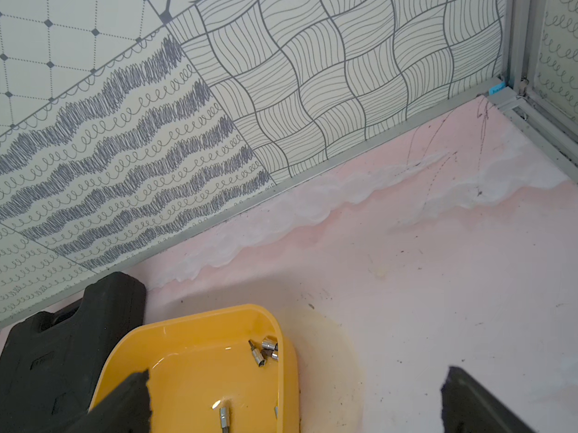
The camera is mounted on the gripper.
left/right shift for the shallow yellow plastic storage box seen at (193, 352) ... Left 13.1 cm
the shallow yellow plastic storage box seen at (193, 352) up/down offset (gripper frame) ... Down 24.8 cm
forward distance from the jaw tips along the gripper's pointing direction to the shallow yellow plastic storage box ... 21.9 cm
